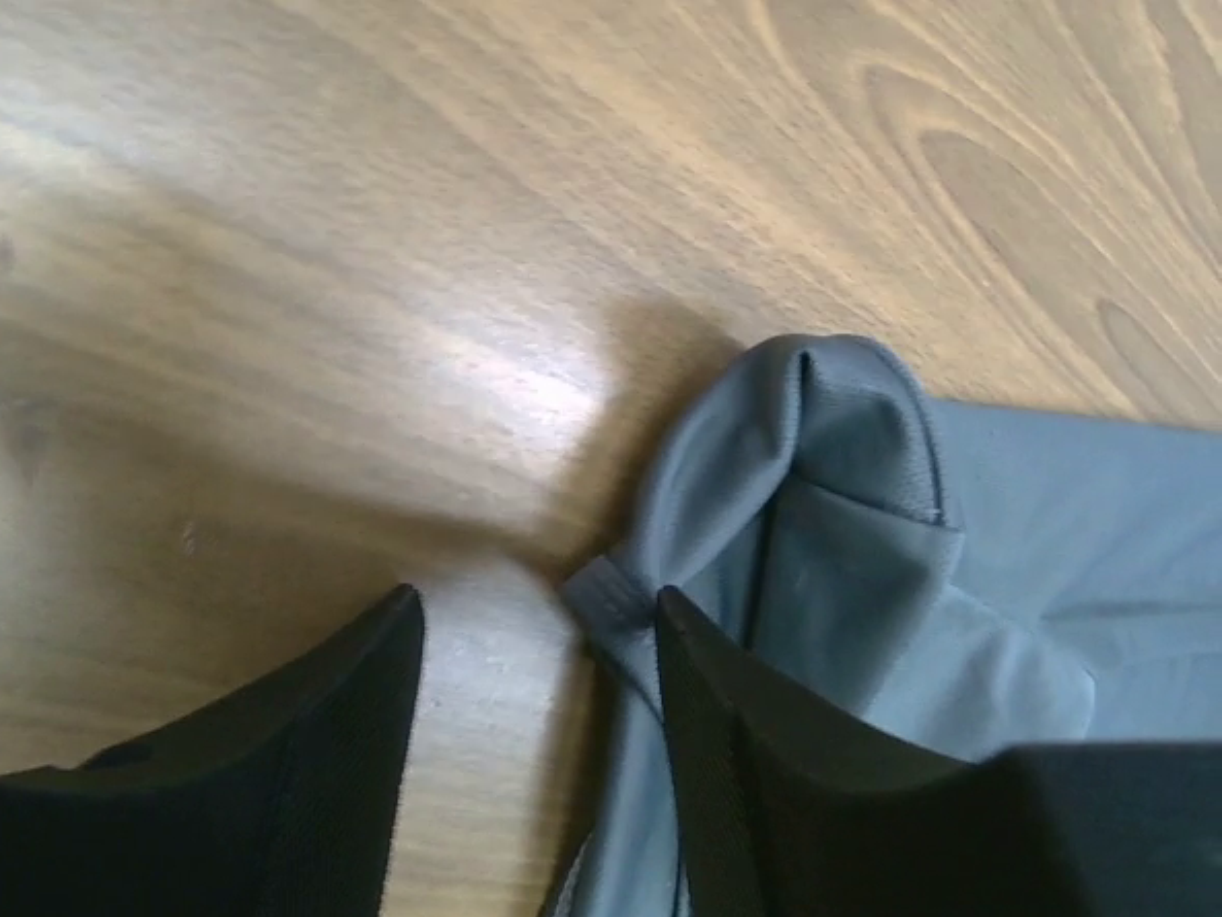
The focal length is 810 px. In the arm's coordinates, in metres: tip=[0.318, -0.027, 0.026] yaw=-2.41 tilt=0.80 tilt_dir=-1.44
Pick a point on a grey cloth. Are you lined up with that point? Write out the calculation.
Grey cloth: at (986, 580)
Going straight down, the gripper lands at: (501, 582)
Error right in the image ≈ 0.150 m
Error up in the image ≈ -0.024 m
Image right, in the arm's axes = (cos(yaw), sin(yaw)) = (cos(-2.41), sin(-2.41)) = (-0.744, -0.668)
Image up, in the arm's axes = (-sin(yaw), cos(yaw)) = (0.668, -0.744)
Move = error right * image right + error up * image up = 0.150 * (-0.744, -0.668) + (-0.024) * (0.668, -0.744) = (-0.128, -0.082) m
Goal = tip + move = (0.318, -0.027) + (-0.128, -0.082) = (0.190, -0.109) m
Distance to move = sqrt((-0.128)^2 + (-0.082)^2) = 0.152 m
Lined up (within 0.02 m)? 0.152 >= 0.02, so no
